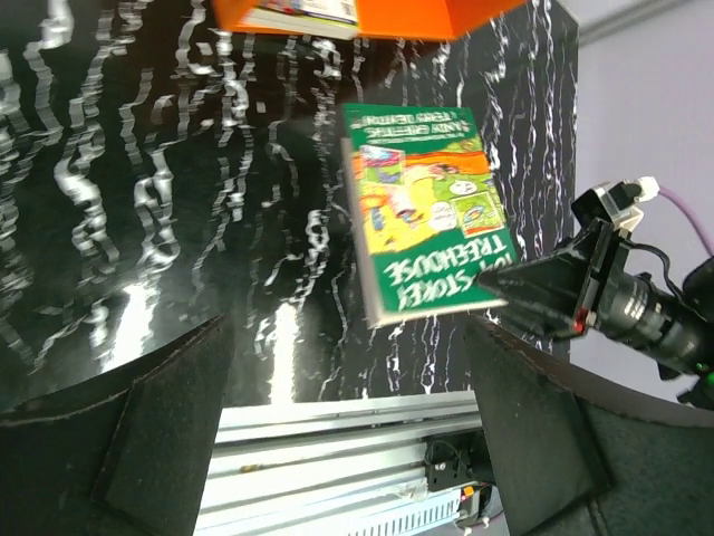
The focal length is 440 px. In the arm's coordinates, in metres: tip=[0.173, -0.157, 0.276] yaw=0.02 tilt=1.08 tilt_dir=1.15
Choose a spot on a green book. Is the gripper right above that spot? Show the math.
Green book: at (425, 201)
Where the gripper would land: (151, 306)
Offset right in the picture: about 0.185 m
Offset up in the picture: about 0.093 m
Picture right, in the arm's axes = (cos(yaw), sin(yaw)) = (cos(0.02), sin(0.02)) = (1.000, 0.020)
Picture up, in the arm's axes = (-sin(yaw), cos(yaw)) = (-0.020, 1.000)
Move = offset right * picture right + offset up * picture up = 0.185 * (1.000, 0.020) + 0.093 * (-0.020, 1.000) = (0.183, 0.097) m
Target = tip + move = (0.173, -0.157) + (0.183, 0.097) = (0.356, -0.060) m
Distance to move = sqrt(0.183^2 + 0.097^2) = 0.207 m
Lined up (within 0.02 m)? 0.207 >= 0.02, so no
